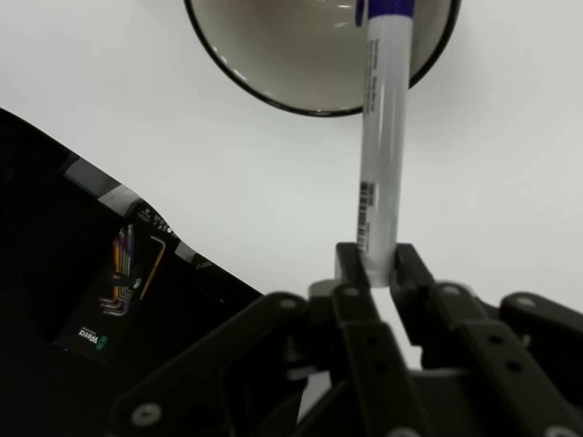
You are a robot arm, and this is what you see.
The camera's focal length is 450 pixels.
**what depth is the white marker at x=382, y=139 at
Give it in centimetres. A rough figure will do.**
Approx. 15 centimetres

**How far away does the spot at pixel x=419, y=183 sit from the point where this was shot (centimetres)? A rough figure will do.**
Approx. 33 centimetres

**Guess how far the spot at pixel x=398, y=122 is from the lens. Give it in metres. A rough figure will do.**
Approx. 0.15 metres

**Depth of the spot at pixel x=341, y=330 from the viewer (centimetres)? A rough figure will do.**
Approx. 10 centimetres

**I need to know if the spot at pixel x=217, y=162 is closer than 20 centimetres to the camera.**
No

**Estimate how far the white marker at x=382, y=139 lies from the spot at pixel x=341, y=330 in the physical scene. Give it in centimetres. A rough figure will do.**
Approx. 7 centimetres

